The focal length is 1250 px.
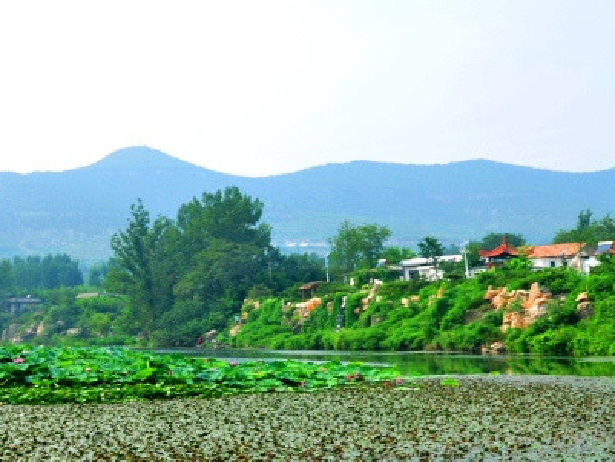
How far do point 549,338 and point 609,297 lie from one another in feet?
9.35

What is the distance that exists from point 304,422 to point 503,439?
3.39m

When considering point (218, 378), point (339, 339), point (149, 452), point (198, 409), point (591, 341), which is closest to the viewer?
point (149, 452)

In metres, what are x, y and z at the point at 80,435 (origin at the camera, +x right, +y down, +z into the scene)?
(-2.89, 2.62, 16.39)

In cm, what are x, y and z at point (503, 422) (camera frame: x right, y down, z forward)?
(274, 267, 1728)

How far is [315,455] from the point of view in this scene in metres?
14.1

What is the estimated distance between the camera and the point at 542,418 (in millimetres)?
17863

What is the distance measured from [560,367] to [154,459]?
24.3 metres

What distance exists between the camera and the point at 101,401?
881 inches

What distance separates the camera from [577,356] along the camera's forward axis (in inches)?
1740

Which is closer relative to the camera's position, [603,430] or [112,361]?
[603,430]

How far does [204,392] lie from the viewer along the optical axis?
2391 cm

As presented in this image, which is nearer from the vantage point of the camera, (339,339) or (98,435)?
(98,435)

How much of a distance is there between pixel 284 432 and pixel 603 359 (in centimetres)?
2488

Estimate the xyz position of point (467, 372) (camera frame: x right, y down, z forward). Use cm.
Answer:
(460, 406, 3576)

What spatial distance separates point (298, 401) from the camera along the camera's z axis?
71.0 feet

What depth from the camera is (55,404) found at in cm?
2160

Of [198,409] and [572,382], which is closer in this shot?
[198,409]

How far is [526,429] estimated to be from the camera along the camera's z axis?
1646 cm

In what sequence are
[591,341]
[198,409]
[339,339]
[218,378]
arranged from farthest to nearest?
1. [339,339]
2. [591,341]
3. [218,378]
4. [198,409]

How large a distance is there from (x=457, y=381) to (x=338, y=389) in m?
3.79

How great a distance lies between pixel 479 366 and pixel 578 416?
22237 mm

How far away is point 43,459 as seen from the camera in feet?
46.0
